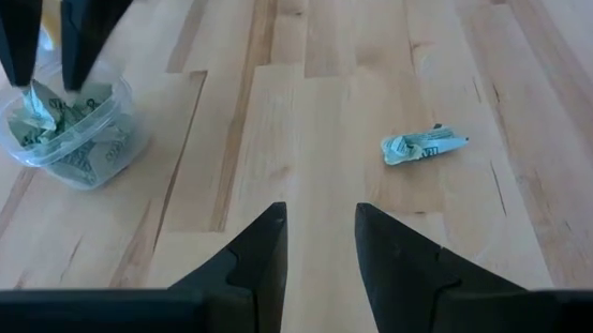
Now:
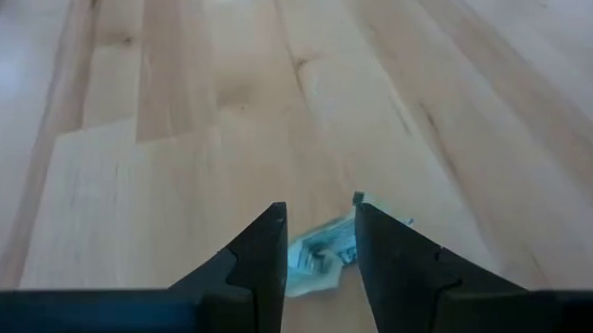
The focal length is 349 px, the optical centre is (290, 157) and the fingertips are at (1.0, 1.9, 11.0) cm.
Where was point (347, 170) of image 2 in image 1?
[434, 112]
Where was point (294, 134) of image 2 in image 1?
[404, 88]
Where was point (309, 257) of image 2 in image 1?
[405, 145]
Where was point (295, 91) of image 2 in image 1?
[408, 63]
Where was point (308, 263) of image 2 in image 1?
[403, 149]
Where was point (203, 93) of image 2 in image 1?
[347, 55]
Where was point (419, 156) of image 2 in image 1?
[483, 113]
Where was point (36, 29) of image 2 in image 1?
out of view
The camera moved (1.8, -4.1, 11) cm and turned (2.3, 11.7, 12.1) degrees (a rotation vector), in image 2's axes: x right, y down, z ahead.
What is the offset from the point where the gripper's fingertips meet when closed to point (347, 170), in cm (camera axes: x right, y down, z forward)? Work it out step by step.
Same point in image 1: (434, 112)
Lens distortion: small
Corrected for the turn = (434, 112) rotated by (-2.3, -11.7, -12.1) degrees = (346, 108)
Shift in y = 108 - 170 = -62 px
Pixels from centre = 108 - 157 = -49 px
Depth = (focal length * move down - pixels from centre * move ahead) / shift = (349 * (-4.1) - (-49) * 11) / (-62) = (-1430.9 - (-539)) / (-62) = -891.9 / (-62) = 14.4 cm
Right of the camera = (x - centre x) * depth / focal length = (347 - 290) * 14.4 / 349 = 2.4 cm
Down from the camera = (y - centre y) * depth / focal length = (170 - 157) * 14.4 / 349 = 0.5 cm
From the fingertips = (right, down, depth) - fingertips = (2.4, 0.5, 14.4) - (1.0, 1.9, 11.0) = (1.4, -1.4, 3.4) cm
Would the fingertips close on that exact spot? no
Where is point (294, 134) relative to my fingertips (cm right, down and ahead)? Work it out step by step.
Same point in image 1: (404, 88)
Lens distortion: small
Corrected for the turn = (404, 88) rotated by (-2.3, -11.7, -12.1) degrees = (315, 91)
Shift in y = 91 - 134 = -43 px
Pixels from centre = 91 - 157 = -66 px
Depth = (focal length * move down - pixels from centre * move ahead) / shift = (349 * (-4.1) - (-66) * 11) / (-43) = (-1430.9 - (-726)) / (-43) = -704.9 / (-43) = 16.4 cm
Right of the camera = (x - centre x) * depth / focal length = (294 - 290) * 16.4 / 349 = 0.2 cm
Down from the camera = (y - centre y) * depth / focal length = (134 - 157) * 16.4 / 349 = -1.1 cm
From the fingertips = (right, down, depth) - fingertips = (0.2, -1.1, 16.4) - (1.0, 1.9, 11.0) = (-0.8, -3.0, 5.4) cm
Would the fingertips close on that exact spot? no
